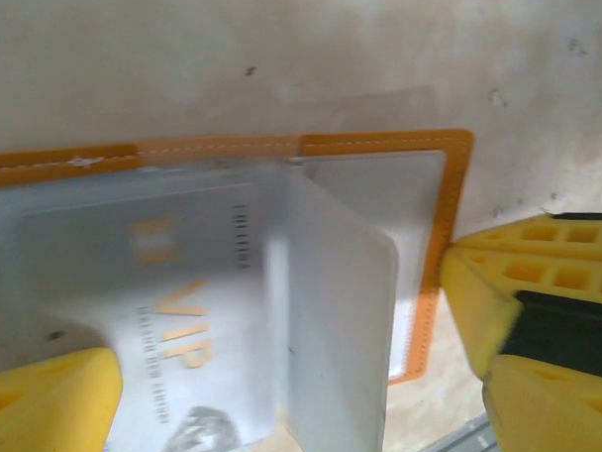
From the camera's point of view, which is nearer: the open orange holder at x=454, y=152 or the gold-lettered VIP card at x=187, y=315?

the gold-lettered VIP card

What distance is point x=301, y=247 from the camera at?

4.3 inches

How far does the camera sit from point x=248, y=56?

4.0 inches

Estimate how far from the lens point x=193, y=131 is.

4.0 inches

